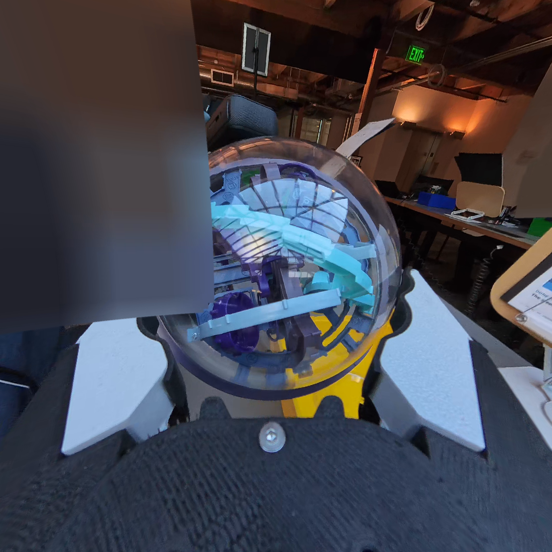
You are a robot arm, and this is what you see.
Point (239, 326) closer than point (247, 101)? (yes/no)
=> Yes
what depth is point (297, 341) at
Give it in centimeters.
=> About 11 centimetres
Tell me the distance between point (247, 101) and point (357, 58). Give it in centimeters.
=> About 592 centimetres
